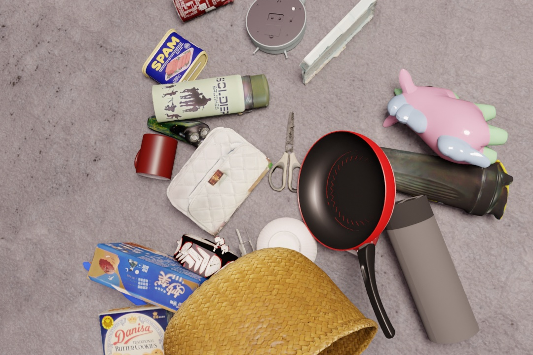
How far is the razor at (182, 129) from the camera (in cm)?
94.3
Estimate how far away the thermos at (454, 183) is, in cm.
80.6
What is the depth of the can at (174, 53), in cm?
97.0
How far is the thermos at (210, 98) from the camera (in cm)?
91.6
